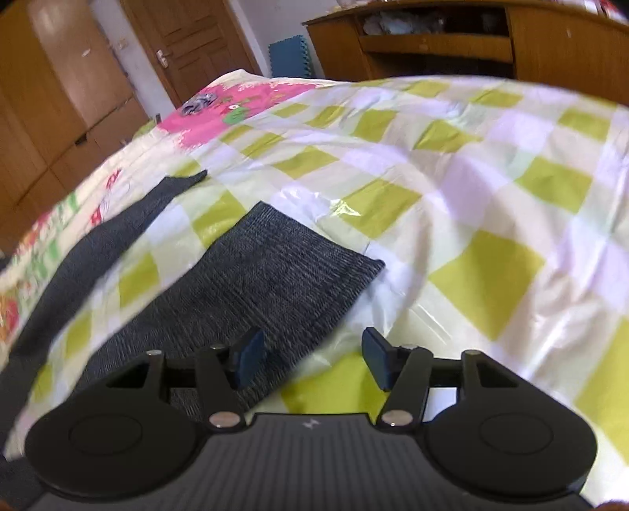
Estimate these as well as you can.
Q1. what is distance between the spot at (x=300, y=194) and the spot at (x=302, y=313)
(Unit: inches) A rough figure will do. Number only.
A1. 5

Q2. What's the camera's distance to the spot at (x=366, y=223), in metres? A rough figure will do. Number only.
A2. 0.22

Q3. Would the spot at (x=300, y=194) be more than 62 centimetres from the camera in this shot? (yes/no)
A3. no

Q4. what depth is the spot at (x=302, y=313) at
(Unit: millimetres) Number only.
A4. 178

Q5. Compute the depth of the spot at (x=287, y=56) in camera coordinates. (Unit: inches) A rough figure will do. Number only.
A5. 77

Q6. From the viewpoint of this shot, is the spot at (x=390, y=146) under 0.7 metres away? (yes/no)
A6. yes

